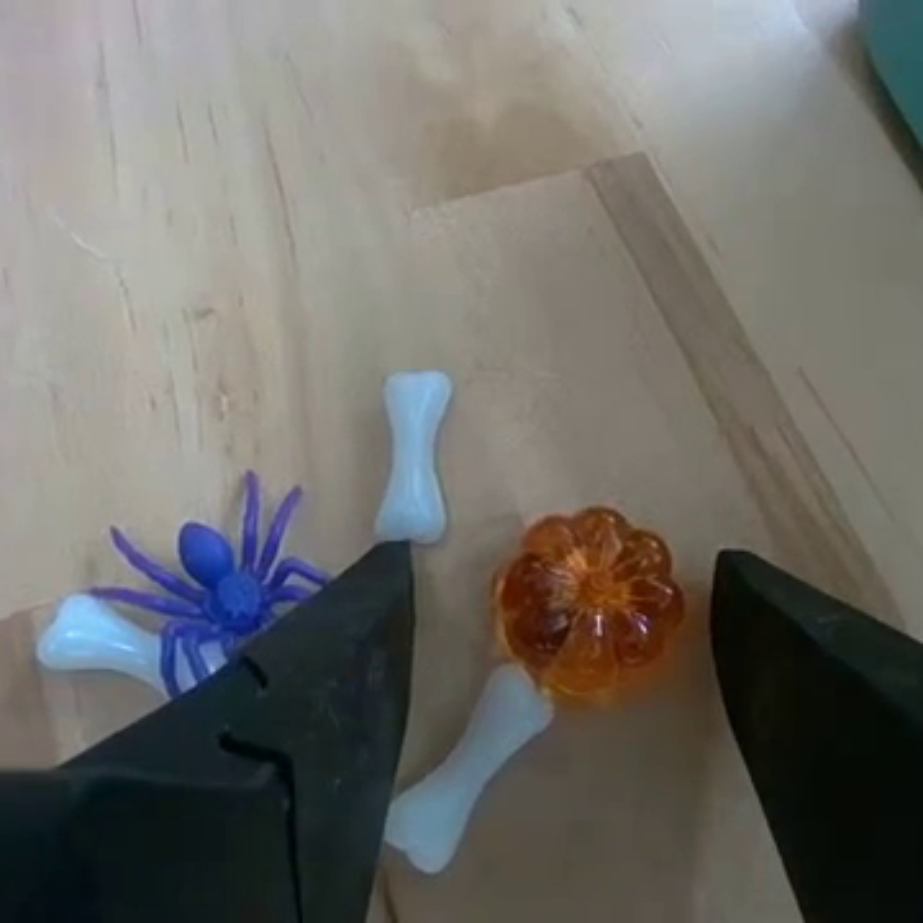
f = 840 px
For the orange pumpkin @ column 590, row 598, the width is 0.9 in.
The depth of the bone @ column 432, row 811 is 3.9 in.
